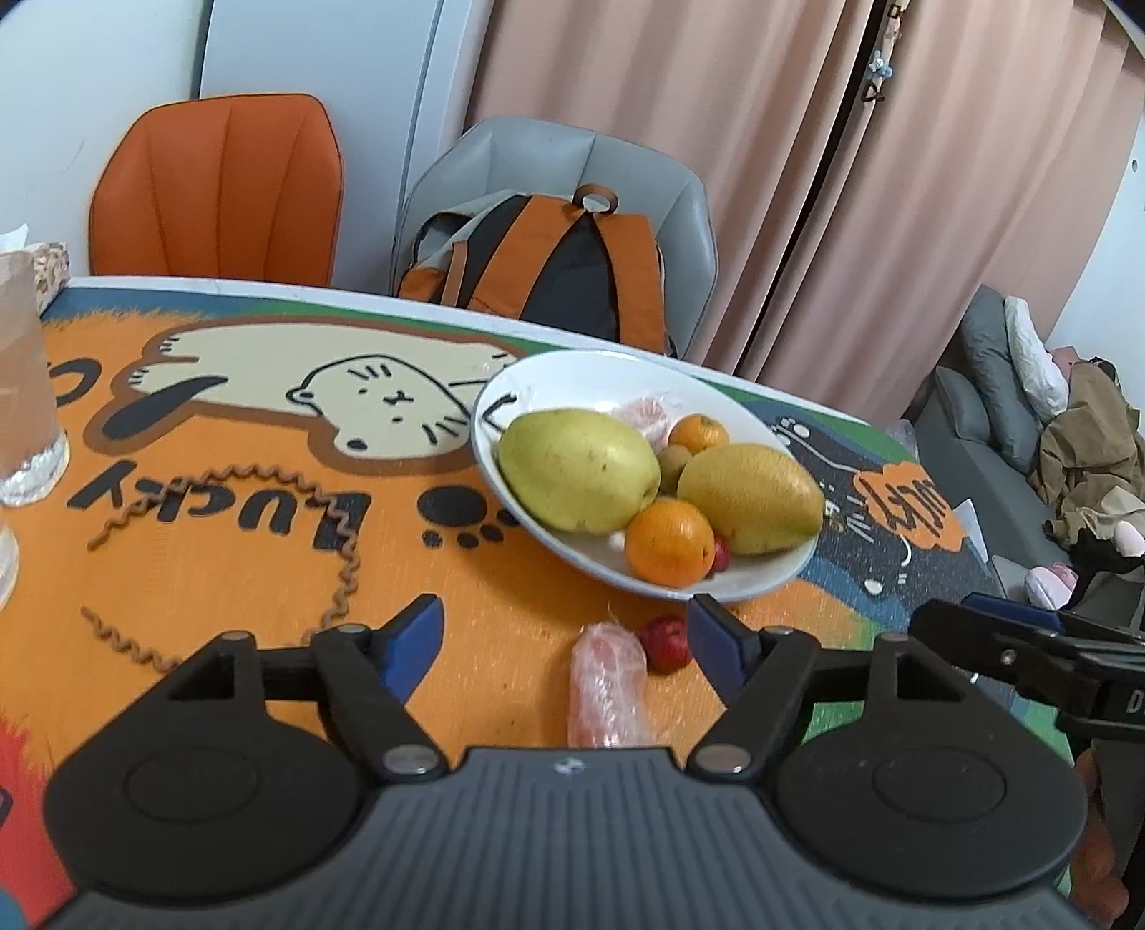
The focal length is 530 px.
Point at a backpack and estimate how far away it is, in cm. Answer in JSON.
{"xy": [542, 260], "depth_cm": 65.1}
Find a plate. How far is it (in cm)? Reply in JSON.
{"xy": [602, 379], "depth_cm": 35.8}
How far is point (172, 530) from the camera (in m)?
0.211
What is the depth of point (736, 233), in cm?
138.1
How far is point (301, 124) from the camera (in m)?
0.693
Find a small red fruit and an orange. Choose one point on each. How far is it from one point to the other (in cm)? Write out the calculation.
Small red fruit: pixel (665, 637), depth: about 22.5 cm
Orange: pixel (670, 541), depth: about 22.9 cm
Gap in the image plane: about 4.3 cm
Depth gap = 22.9 - 22.5 = 0.4 cm
Distance = sqrt(gap in the image plane^2 + depth gap^2) = sqrt(4.3^2 + 0.4^2) = 4.3 cm
